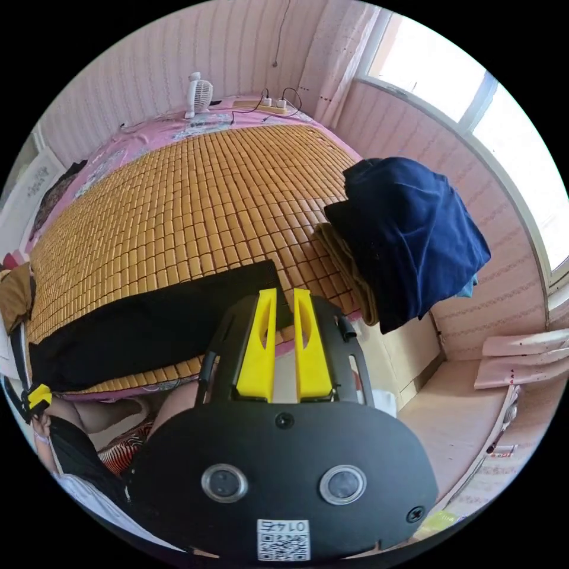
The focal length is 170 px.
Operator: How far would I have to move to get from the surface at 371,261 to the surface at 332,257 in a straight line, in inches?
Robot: Looks like 4.2 inches.
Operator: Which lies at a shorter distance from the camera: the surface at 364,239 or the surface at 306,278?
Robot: The surface at 364,239 is nearer.
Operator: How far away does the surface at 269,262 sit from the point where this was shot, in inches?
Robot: Close to 12.7 inches.
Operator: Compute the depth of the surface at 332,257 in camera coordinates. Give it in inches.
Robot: Around 13.4 inches.
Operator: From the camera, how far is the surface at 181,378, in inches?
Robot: 9.5 inches.
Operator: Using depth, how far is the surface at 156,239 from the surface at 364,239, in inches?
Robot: Best guess: 17.0 inches.
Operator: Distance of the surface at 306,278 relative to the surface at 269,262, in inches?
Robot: Looks like 3.1 inches.
